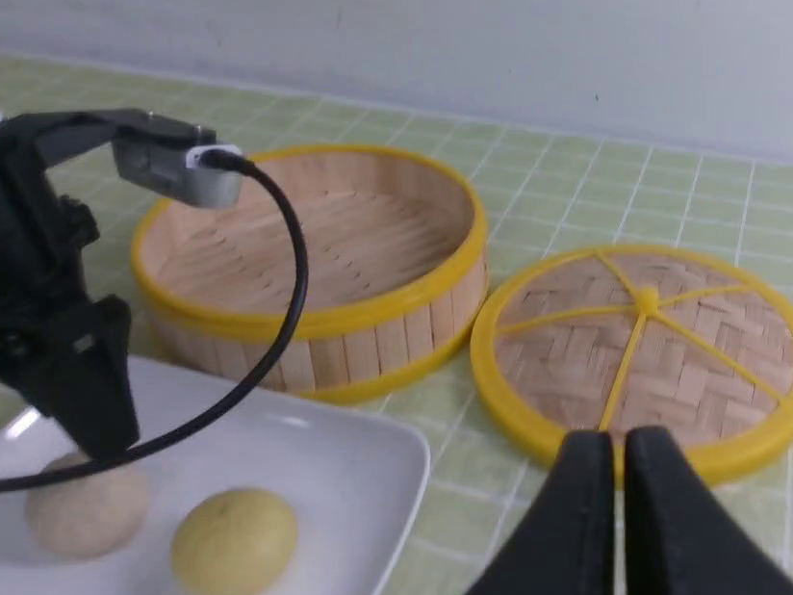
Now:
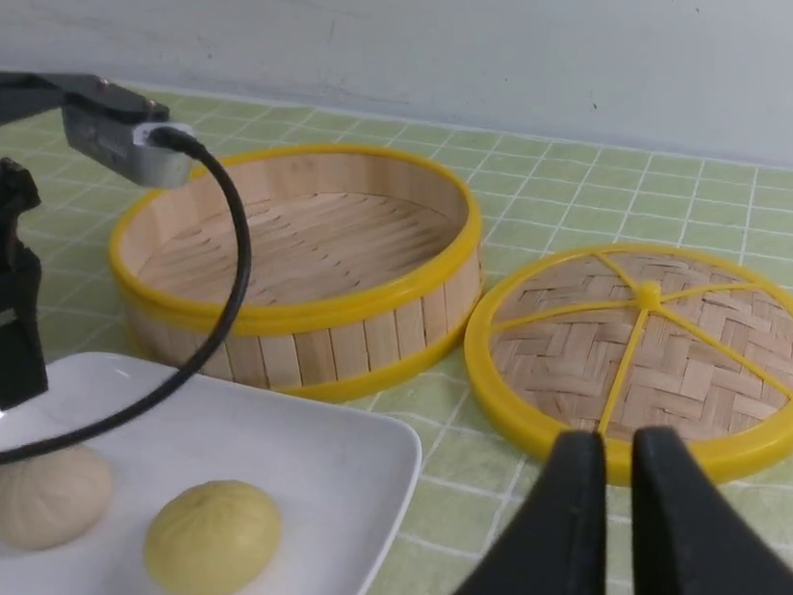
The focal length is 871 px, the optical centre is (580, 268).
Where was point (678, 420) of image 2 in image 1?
[673, 425]
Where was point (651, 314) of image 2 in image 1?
[648, 319]
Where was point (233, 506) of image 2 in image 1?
[253, 514]
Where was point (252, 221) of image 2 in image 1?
[266, 221]
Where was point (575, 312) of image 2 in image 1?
[576, 317]
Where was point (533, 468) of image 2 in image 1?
[536, 471]
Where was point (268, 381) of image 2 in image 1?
[284, 385]
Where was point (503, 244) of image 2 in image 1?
[507, 241]
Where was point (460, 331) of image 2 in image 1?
[466, 333]
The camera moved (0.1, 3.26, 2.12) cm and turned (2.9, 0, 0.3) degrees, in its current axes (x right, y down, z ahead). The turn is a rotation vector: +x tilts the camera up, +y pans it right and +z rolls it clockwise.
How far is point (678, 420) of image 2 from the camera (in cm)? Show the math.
Same point in image 1: (673, 425)
Lens distortion: small
With the camera's turn undone = (673, 425) rotated by (-2.9, 0, -0.3) degrees = (675, 470)
Parallax in y = 470 - 420 = 50 px
Pixels from centre = 470 - 268 = 202 px
Depth = (focal length * move down - pixels from centre * move ahead) / parallax = (871 * 3.26 - 202 * 2.12) / 50 = (2839.46 - 428.24) / 50 = 2411.22 / 50 = 48.2 cm
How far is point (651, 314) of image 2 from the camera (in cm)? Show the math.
Same point in image 1: (648, 319)
Lens distortion: small
With the camera's turn undone = (648, 319) rotated by (-2.9, 0, -0.3) degrees = (649, 363)
Parallax in y = 363 - 314 = 49 px
Pixels from centre = 363 - 268 = 95 px
Depth = (focal length * move down - pixels from centre * move ahead) / parallax = (871 * 3.26 - 95 * 2.12) / 49 = (2839.46 - 201.4) / 49 = 2638.06 / 49 = 53.8 cm
